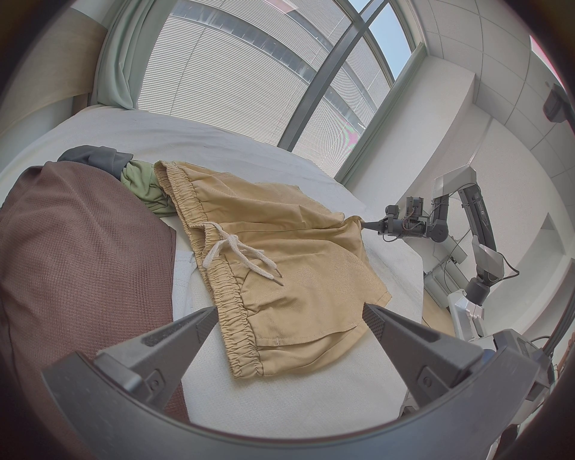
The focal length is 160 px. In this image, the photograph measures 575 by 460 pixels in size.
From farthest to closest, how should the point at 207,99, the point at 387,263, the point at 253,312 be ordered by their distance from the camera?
the point at 207,99
the point at 387,263
the point at 253,312

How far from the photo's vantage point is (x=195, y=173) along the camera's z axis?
0.679 ft

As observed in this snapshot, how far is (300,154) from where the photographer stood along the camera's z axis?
1.552 metres

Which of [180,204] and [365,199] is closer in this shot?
[180,204]

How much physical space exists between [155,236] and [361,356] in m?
0.319

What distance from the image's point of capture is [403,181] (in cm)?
162.6

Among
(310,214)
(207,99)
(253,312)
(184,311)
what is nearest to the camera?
(184,311)

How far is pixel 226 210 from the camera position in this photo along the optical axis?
0.215 meters

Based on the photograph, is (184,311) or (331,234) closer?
(184,311)

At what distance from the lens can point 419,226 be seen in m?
0.366

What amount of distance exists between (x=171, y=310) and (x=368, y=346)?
272 millimetres

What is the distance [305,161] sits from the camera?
4.402 feet

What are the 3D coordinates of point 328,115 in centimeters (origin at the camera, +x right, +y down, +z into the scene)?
(42.4, -120.0, 135.4)

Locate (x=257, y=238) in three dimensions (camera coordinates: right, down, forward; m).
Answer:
(-0.050, 0.013, 0.252)

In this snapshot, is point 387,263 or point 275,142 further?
point 275,142

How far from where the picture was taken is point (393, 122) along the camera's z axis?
1.523 metres

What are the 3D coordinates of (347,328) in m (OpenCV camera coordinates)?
(0.085, 0.139, 0.190)

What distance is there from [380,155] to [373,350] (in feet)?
7.379

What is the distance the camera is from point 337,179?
205.5 cm

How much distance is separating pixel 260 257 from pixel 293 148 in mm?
1524

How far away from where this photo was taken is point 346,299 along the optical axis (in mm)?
238

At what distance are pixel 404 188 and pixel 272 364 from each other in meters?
2.229

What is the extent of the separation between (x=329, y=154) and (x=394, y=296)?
1820 mm
